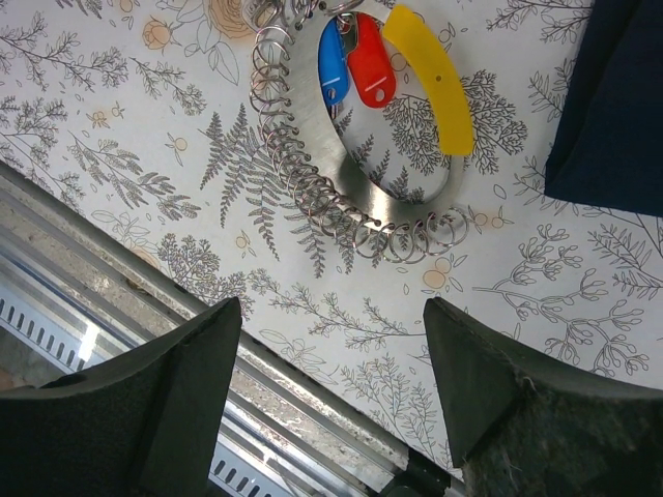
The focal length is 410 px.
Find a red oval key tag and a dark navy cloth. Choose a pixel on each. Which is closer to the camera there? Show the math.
Red oval key tag: at (371, 71), depth ≈ 21.1 cm
Dark navy cloth: at (604, 163), depth ≈ 17.7 cm
Compare the depths: 17.7 < 21.1
Closer: dark navy cloth
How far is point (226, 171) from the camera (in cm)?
25.6
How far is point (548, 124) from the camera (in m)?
0.203
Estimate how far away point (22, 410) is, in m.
0.047
